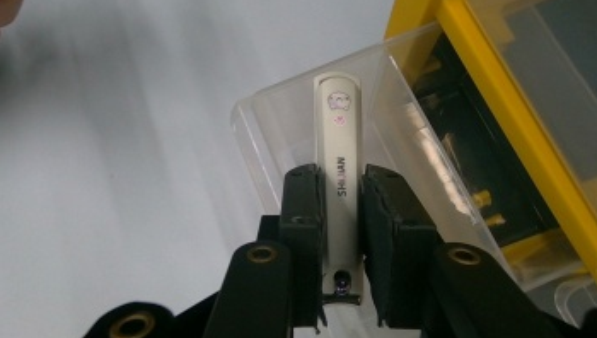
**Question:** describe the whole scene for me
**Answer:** A black gripper reaches in from the bottom of the view with a pale nail clipper between its jaws, over a clear plastic bin. A yellow-framed container with dark contents sits on the right. The left side is mostly a plain light grey surface.

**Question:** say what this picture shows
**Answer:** A black two-jaw gripper is around a white nail clipper above a clear plastic bin, with a yellow-framed container beside it.

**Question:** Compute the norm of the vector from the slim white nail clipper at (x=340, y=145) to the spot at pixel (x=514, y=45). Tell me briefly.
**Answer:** Roughly 9.6 centimetres in a straight line.

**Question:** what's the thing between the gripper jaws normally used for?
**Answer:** It's normally used for trimming fingernails and toenails.

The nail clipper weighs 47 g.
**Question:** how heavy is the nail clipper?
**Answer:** 47 g

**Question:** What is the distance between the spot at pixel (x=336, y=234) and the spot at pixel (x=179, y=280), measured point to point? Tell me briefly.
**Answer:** Around 18.6 centimetres, point to point.

